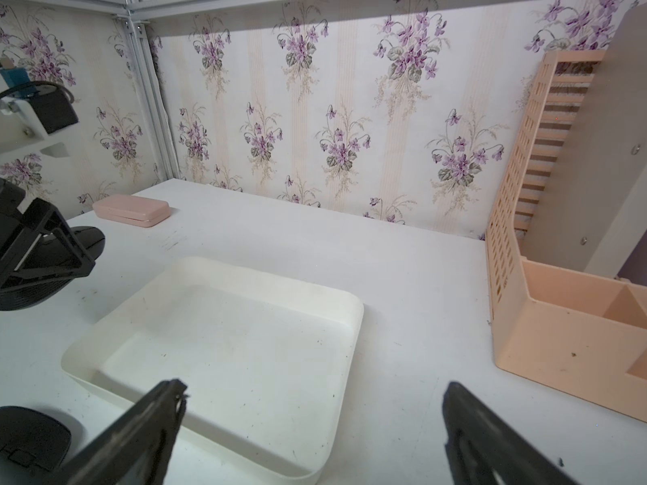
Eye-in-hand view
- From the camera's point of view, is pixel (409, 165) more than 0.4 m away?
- Yep
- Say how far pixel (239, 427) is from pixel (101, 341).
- ~0.193 m
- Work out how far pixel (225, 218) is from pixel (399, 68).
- ~0.435 m
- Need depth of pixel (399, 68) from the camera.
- I'd say 0.497 m.
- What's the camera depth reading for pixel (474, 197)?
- About 0.538 m.
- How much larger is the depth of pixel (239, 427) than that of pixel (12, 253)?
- About 0.068 m further away.
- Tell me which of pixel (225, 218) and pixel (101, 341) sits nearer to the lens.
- Pixel (101, 341) is closer to the camera.
